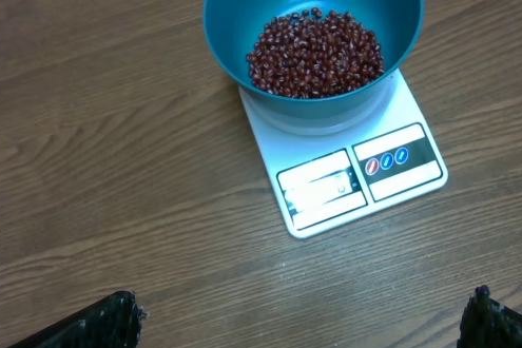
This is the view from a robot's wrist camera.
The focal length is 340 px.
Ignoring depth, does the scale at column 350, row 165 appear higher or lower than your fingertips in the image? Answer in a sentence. In the image, the scale at column 350, row 165 appears higher than the fingertips.
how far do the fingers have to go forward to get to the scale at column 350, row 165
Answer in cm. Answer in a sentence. The approach depth from the fingertips to the scale at column 350, row 165 is about 22 centimetres.
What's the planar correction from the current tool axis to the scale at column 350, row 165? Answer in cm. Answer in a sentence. The gripper should go 4 centimetres to the right and 4 centimetres down.
